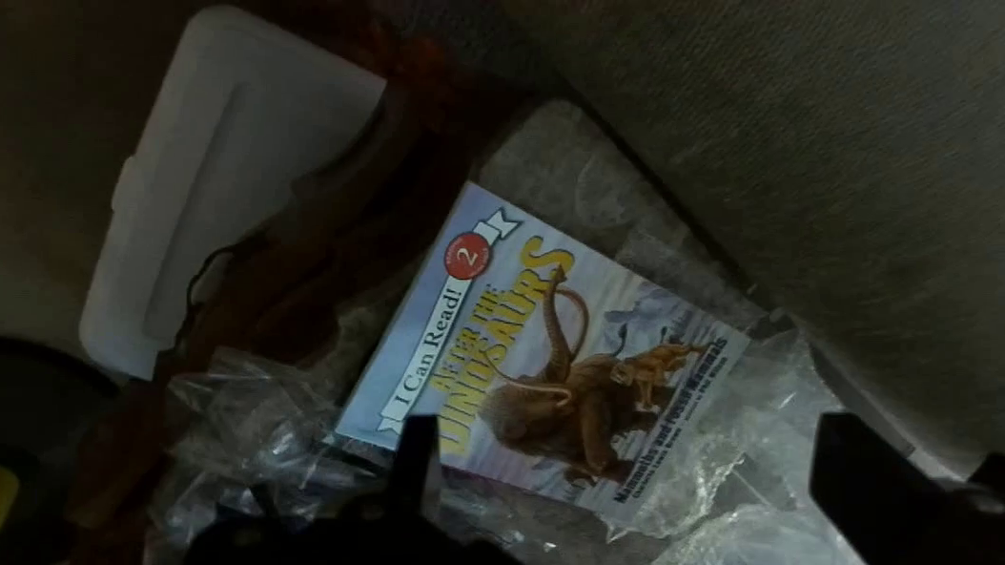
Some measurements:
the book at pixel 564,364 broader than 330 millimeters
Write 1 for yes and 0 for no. 0
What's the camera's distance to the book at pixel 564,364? About 42.1 centimeters
